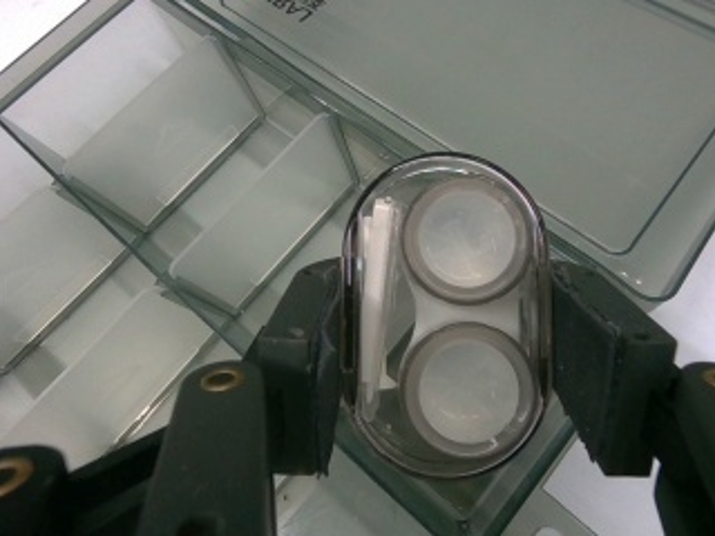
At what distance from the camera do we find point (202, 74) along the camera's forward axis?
158 millimetres

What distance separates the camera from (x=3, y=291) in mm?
153

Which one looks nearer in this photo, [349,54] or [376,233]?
[376,233]

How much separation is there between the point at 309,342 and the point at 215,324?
0.099m

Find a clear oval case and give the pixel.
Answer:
(445, 311)

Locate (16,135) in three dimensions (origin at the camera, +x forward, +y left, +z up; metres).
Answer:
(0.161, 0.106, 0.041)

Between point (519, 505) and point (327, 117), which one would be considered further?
point (327, 117)

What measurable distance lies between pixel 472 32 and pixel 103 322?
171 millimetres

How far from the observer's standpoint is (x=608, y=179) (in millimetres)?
153

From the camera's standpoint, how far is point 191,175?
181 millimetres

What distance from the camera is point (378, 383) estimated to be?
83 millimetres

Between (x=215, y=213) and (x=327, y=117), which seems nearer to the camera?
(x=327, y=117)

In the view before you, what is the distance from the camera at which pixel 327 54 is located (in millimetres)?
188

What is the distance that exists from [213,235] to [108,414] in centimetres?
6.1

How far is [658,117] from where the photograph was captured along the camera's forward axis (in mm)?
158

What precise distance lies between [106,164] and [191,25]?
56 mm

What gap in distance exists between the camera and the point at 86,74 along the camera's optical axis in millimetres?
176

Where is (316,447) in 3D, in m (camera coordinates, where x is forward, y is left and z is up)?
(0.067, 0.005, -0.025)
